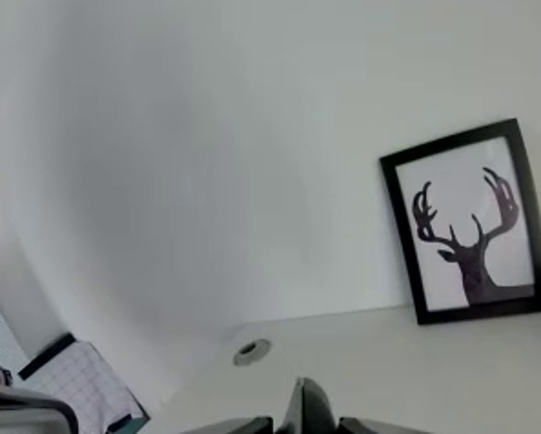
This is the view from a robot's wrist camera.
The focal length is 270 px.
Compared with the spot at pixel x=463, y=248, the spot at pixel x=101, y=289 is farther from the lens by sixty-two centimetres.
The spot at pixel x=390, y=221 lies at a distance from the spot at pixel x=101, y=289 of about ninety-four centimetres.
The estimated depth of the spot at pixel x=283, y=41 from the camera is thirty-three centimetres.
